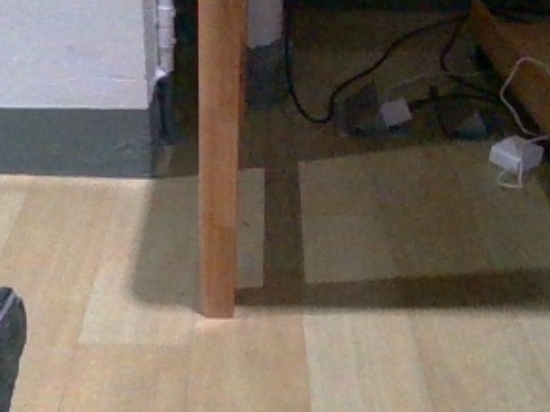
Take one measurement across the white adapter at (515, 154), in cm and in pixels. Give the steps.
Physical span ≈ 6.6 cm
Edge pixels: (497, 142), (535, 167)
Span in pixels = √((535 - 497)² + (167 - 142)²) = 45 px
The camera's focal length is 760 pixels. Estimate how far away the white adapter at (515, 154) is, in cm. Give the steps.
Depth = focal length · physical span / span in pixels = 760 · 6.6 / 45 = 111.5 cm
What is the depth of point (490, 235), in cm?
99.5
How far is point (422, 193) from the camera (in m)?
1.070
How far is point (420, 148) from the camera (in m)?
1.171
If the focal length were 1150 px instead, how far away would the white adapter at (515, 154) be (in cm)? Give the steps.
Depth = focal length · physical span / span in pixels = 1150 · 6.6 / 45 = 168.7 cm
